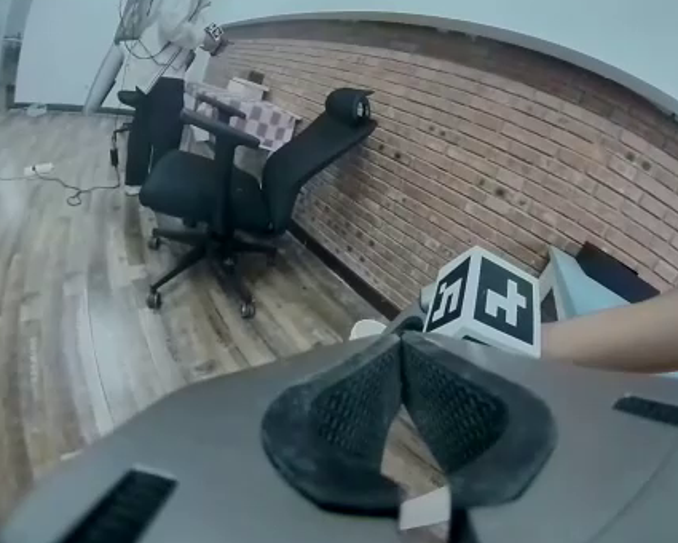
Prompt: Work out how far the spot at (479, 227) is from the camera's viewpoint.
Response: 868 mm

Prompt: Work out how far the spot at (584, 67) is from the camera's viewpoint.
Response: 362 mm

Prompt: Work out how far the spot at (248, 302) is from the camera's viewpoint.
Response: 1051 mm

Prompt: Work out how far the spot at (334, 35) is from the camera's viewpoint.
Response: 1096 mm

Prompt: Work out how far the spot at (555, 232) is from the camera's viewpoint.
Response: 666 mm

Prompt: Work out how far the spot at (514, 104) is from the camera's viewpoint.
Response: 620 mm

